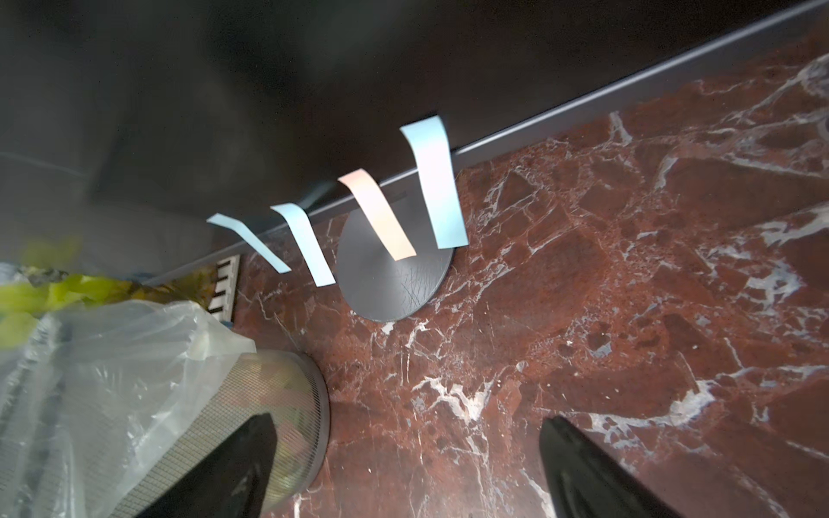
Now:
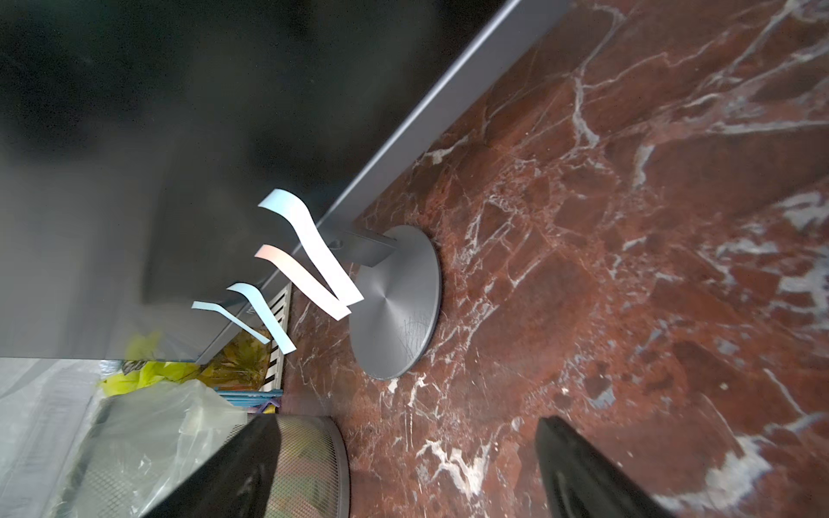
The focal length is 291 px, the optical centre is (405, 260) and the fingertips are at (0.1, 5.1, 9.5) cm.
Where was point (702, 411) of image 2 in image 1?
[676, 362]
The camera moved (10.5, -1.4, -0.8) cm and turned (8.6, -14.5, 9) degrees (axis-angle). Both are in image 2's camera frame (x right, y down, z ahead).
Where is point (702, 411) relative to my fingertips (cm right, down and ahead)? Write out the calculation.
In image 1: (676, 362)
Lens distortion: small
With the camera's turn undone = (676, 362) rotated by (-8.6, 14.5, -9) degrees = (919, 393)
Shift in x = 919 - 702 = 217 px
Pixels from centre = 919 - 405 = 514 px
Depth = (focal length × move right - pixels from centre × move ahead) / shift = (291 × 10.5 - 514 × (-0.8)) / 217 = (3055.5 - (-411.2)) / 217 = 3466.7 / 217 = 16.0 cm
Right of the camera ≈ 16.4 cm
Down from the camera ≈ 7.7 cm
Offset = (right, down, depth) - fingertips = (16.4, 7.7, 16.0) - (0.1, 5.1, 9.5) = (16.3, 2.6, 6.5) cm
If I closed now, would that point be between the fingertips? no
